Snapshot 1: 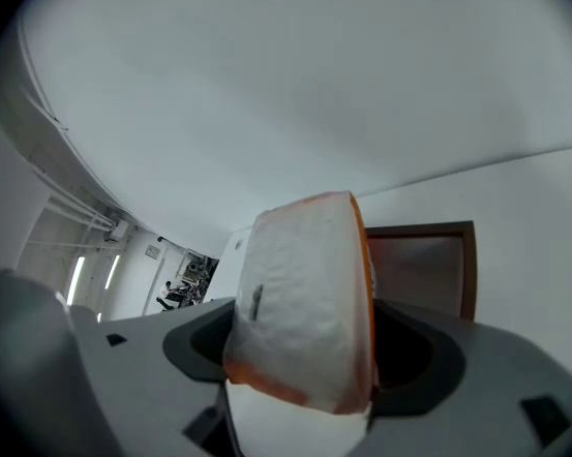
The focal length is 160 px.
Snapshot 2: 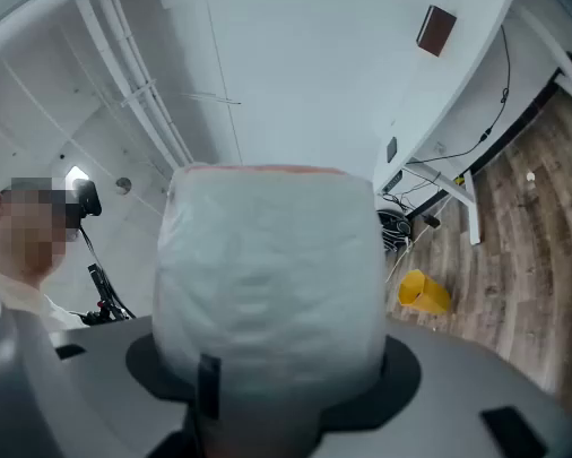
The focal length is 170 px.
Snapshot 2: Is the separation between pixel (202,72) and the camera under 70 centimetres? Nope
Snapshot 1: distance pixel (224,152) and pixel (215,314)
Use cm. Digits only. 33.1
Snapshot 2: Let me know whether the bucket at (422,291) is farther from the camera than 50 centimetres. Yep
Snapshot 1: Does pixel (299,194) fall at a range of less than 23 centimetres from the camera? Nope
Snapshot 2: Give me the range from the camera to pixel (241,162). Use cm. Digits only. 199.3
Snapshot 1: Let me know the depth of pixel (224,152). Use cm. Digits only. 31.6
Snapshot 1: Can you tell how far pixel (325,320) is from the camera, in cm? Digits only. 6.3
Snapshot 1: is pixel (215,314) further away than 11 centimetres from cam Nope
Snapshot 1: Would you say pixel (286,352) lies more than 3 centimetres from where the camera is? Yep
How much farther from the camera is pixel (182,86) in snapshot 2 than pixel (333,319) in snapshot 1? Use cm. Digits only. 110.4
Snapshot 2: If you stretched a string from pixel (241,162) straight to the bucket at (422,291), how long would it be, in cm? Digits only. 213.5
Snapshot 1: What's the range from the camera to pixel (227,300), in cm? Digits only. 9.6
